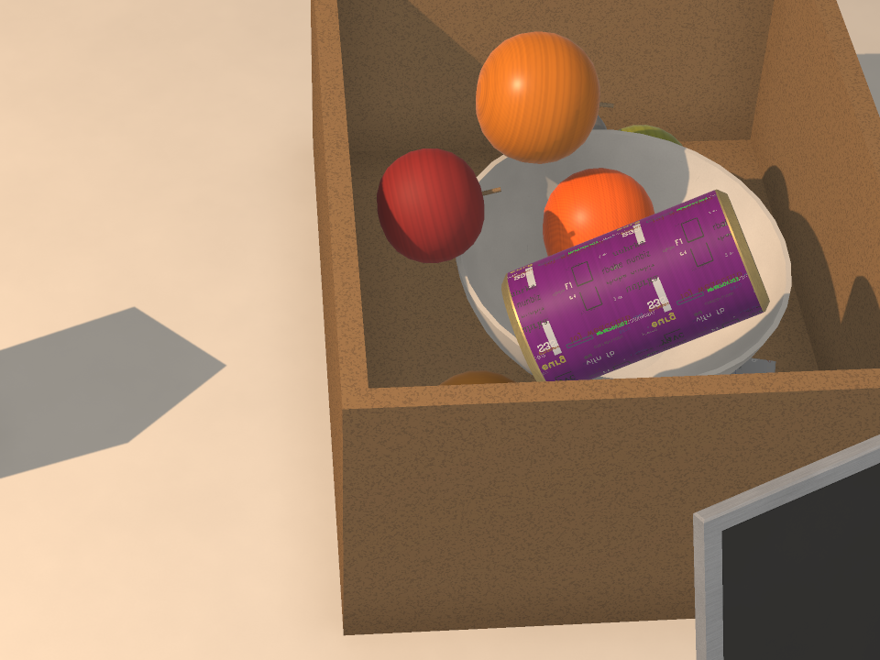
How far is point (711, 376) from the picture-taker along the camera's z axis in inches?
38.73

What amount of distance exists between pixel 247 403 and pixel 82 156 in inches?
9.78

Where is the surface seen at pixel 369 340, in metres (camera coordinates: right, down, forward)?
(-0.041, 0.006, 1.231)

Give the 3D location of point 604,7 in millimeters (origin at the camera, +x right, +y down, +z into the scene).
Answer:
(102, -199, 1292)

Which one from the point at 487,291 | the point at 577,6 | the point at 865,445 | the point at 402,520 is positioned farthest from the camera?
the point at 577,6

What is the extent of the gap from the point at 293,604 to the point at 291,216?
30.7cm

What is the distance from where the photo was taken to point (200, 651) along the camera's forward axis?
1070 millimetres

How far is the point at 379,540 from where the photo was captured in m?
1.029

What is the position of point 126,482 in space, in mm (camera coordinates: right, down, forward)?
(-173, 84, 1150)

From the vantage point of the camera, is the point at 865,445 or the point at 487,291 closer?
the point at 865,445

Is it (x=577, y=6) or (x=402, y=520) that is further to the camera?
(x=577, y=6)

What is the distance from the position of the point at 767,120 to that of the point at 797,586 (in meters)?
0.478

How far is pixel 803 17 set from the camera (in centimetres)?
123.0

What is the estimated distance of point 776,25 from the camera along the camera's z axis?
4.245ft

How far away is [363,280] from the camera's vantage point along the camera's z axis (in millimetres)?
1268

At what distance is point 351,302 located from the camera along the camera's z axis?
39.85 inches

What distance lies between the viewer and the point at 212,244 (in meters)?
1.292

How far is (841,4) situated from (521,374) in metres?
0.450

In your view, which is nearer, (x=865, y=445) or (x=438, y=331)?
(x=865, y=445)

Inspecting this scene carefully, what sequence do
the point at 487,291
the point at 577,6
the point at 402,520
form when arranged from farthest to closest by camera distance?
the point at 577,6
the point at 487,291
the point at 402,520

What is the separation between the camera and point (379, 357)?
48.08 inches

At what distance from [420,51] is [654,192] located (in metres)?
0.186

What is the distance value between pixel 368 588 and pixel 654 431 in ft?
0.568
